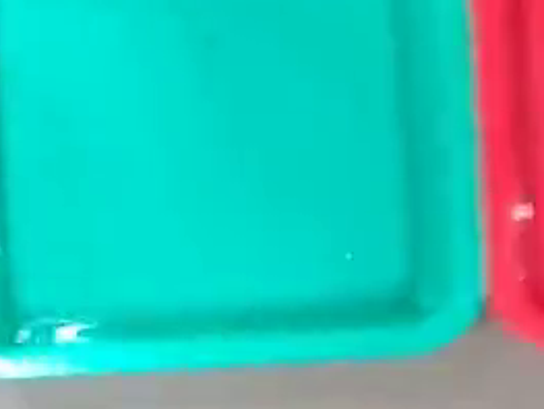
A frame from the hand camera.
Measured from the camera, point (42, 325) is 413 mm away.
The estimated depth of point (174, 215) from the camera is 411 mm.
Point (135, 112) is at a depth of 417 mm.
